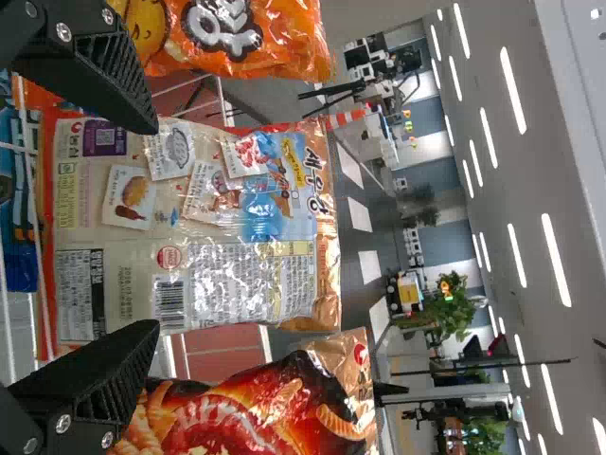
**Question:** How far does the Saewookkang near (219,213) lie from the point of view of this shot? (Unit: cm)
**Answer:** 25.1 cm

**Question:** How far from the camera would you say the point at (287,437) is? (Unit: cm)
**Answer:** 23.6 cm

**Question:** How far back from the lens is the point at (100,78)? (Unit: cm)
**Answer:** 12.2 cm

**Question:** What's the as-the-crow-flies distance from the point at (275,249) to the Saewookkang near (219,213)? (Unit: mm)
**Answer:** 46 mm

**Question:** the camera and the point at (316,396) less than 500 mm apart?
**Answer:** yes

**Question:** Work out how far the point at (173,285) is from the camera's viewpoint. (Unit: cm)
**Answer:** 24.1 cm

